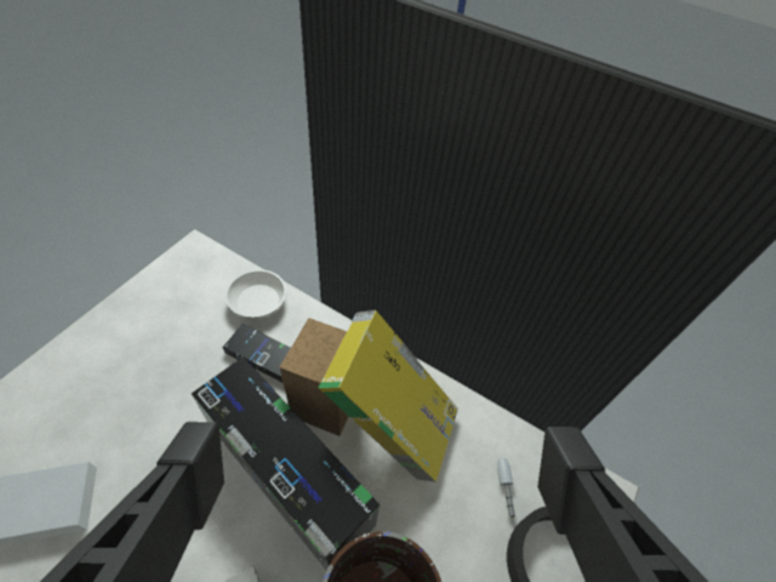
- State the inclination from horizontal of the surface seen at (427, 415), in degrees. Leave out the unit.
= 51
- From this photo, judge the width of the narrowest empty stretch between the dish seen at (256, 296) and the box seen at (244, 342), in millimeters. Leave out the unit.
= 7
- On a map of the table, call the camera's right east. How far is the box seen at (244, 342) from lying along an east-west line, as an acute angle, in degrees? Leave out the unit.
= 27
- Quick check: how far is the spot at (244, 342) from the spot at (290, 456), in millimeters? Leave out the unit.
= 176
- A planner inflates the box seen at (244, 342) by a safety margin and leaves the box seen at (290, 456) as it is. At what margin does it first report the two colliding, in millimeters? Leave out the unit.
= 22
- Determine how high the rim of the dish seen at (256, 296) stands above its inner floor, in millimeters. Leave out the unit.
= 17
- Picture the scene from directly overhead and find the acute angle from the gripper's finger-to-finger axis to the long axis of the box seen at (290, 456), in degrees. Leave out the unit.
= 44
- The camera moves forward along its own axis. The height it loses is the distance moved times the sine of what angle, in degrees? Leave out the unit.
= 52
